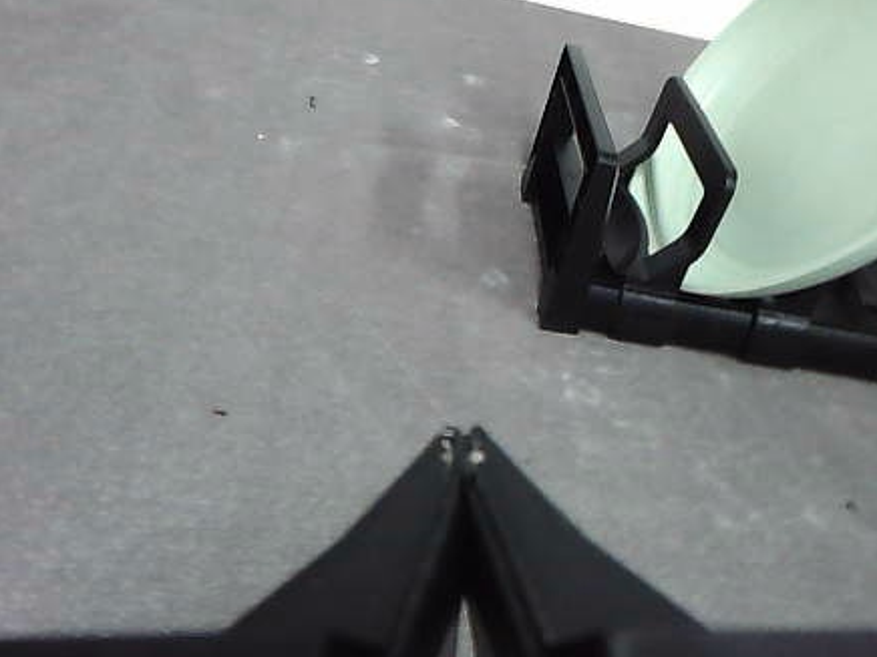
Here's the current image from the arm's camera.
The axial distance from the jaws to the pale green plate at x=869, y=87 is 11.1 inches.
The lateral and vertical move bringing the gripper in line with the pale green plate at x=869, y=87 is 6.7 inches right and 0.4 inches up.
